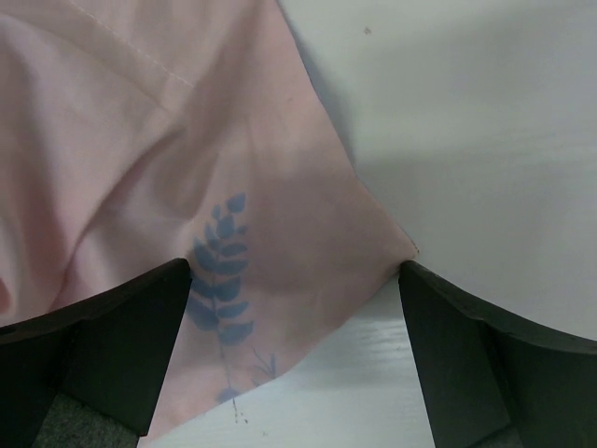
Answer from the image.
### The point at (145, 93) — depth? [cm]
about 11.4 cm

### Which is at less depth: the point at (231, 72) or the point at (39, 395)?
the point at (39, 395)

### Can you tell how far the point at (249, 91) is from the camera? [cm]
about 13.4 cm

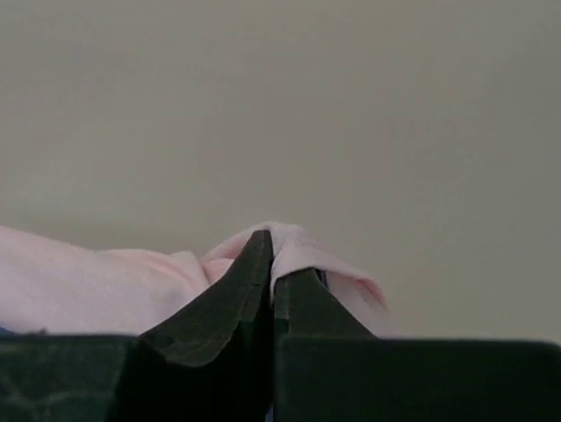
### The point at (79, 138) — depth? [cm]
about 44.7 cm

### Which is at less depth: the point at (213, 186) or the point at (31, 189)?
the point at (213, 186)

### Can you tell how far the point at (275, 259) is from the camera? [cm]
about 11.9 cm

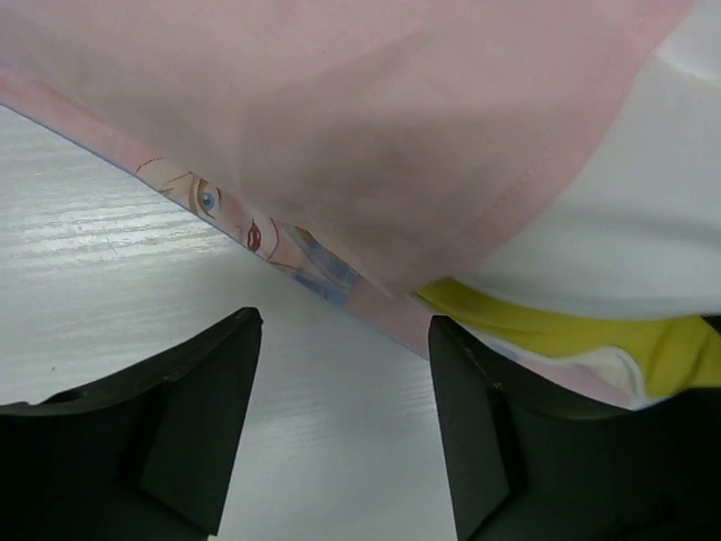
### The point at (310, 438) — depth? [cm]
about 20.4 cm

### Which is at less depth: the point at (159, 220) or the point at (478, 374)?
the point at (478, 374)

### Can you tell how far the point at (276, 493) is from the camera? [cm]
about 20.3 cm

